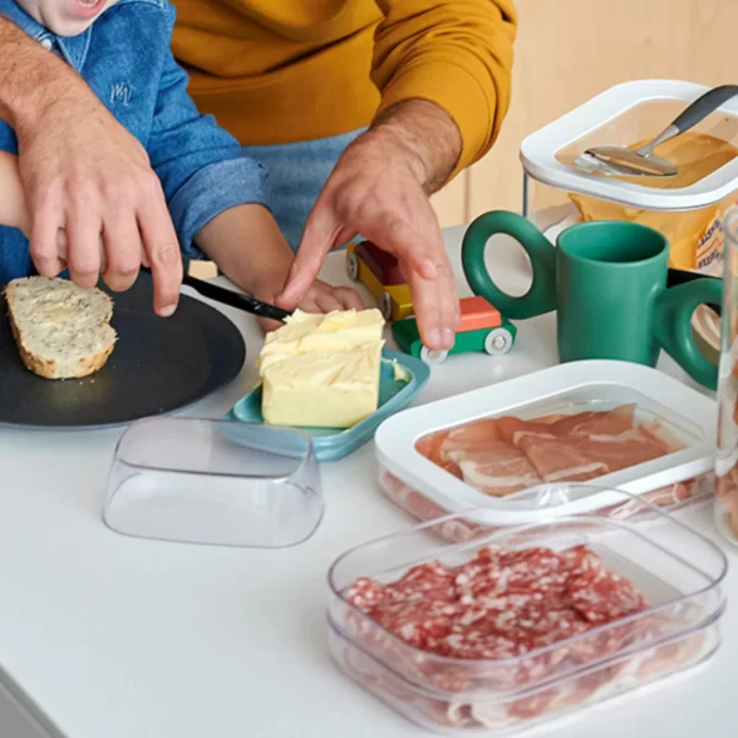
Work out how far the teal butter dish is from the camera's viewpoint. 106.9 centimetres
What's the z-distance of the clear plastic container at pixel [561, 662] from the camera? 85.7 centimetres
What distance is the cutting knife on pan at pixel [218, 293] from the camera at? 122.3 centimetres
What is the direct line distance between the sliced ham at pixel [547, 448] and the clear plastic container at pixel [561, 662]? 19.5 centimetres
Depth to the spot at [118, 142], please. 113.6 centimetres
